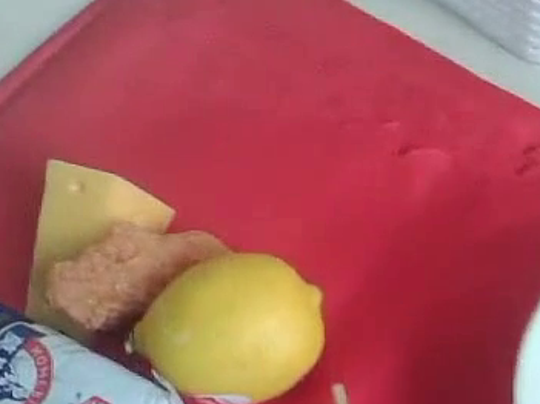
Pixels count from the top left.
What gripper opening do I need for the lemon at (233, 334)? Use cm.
5.5 cm.

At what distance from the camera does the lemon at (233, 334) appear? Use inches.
9.9 in.

